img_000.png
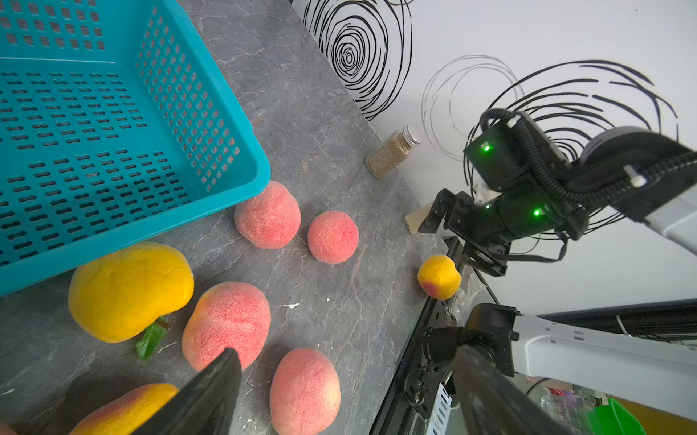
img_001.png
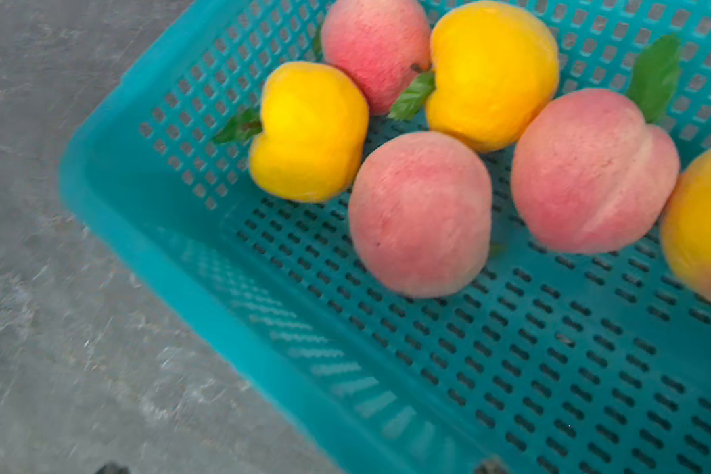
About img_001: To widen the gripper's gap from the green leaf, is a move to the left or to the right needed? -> left
